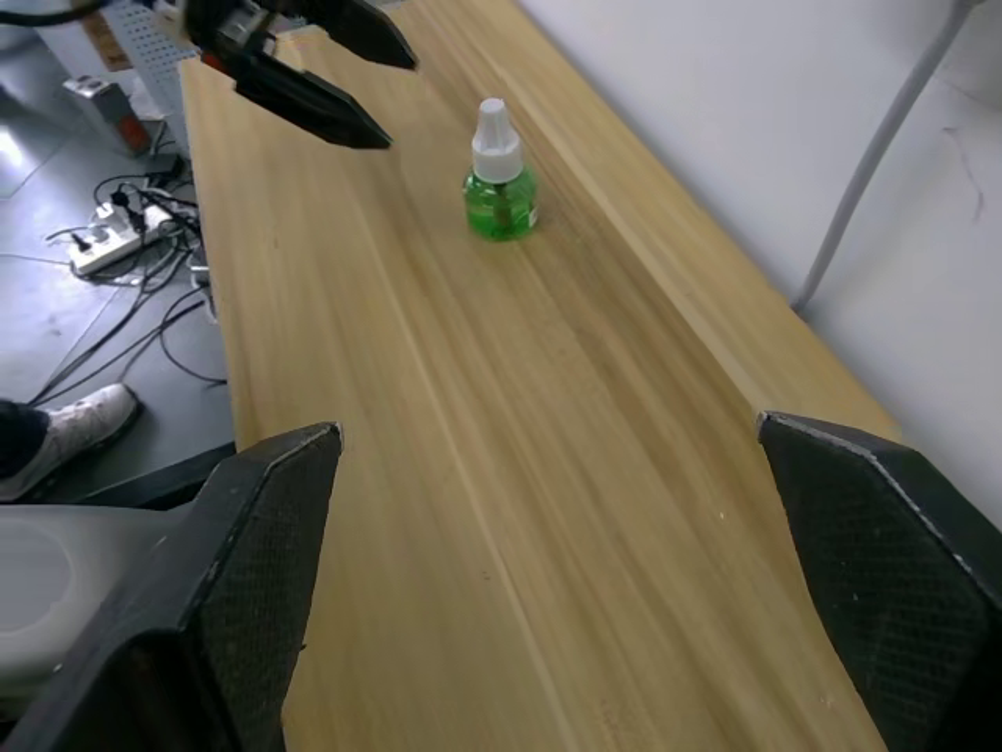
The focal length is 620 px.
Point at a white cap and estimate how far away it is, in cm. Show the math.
Position in the image: (495, 141)
Opposite edges: (497, 99), (497, 184)
Size in pixels = 184 − 99 = 85 px
Physical size ≈ 4.4 cm
Depth = focal length × physical size / size in pixels = 620 × 4.4 / 85 = 32.1 cm
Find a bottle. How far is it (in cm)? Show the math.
Position in the image: (498, 188)
Opposite edges: (500, 99), (500, 238)
Size in pixels = 238 − 99 = 139 px
Physical size ≈ 7.6 cm
Depth = focal length × physical size / size in pixels = 620 × 7.6 / 139 = 33.9 cm
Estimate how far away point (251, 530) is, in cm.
6.8
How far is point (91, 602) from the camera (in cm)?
30.3
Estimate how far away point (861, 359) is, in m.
0.299
